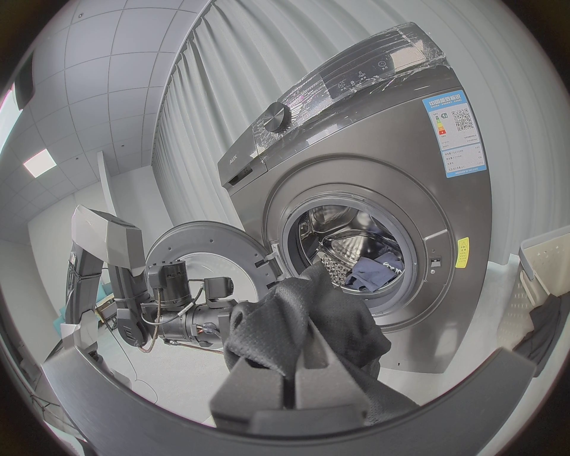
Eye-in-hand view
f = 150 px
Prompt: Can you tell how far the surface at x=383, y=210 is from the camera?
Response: About 22.6 centimetres.

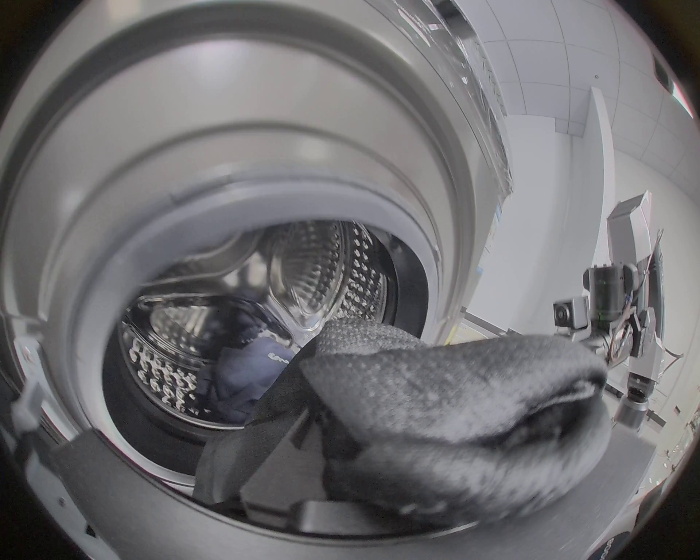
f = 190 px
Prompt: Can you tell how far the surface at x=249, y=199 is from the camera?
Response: About 6.0 centimetres.

